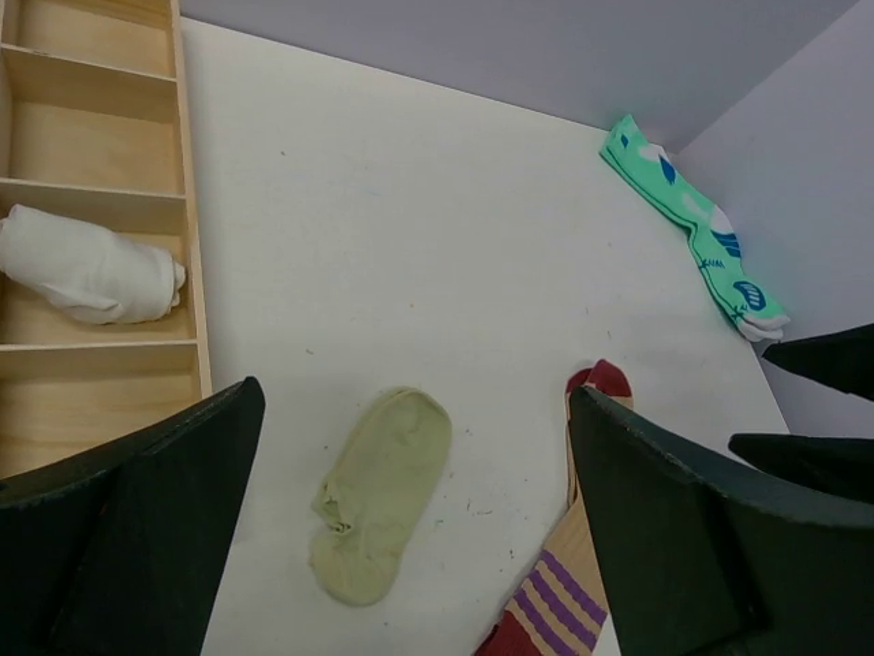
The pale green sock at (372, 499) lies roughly twenty-six centimetres from the fingertips.
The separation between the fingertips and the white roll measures twenty-seven centimetres.
